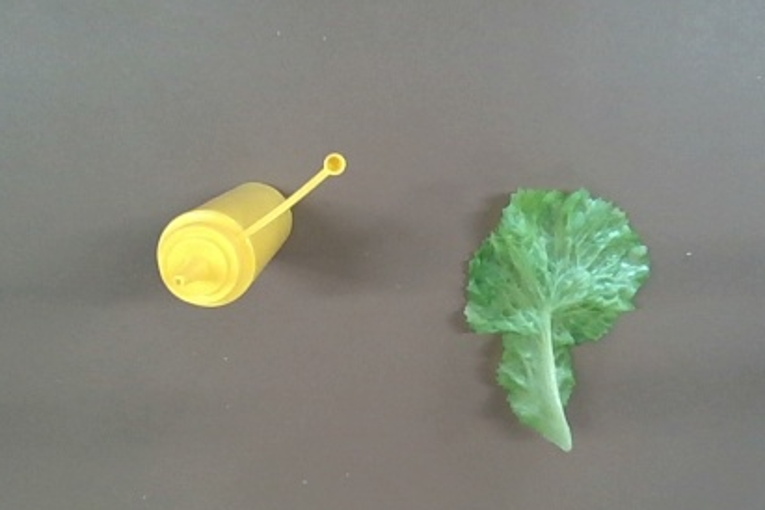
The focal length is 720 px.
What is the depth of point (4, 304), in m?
0.494
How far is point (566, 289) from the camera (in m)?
0.469
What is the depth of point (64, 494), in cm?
53.8
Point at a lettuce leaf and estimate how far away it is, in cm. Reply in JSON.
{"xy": [559, 268], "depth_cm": 46.9}
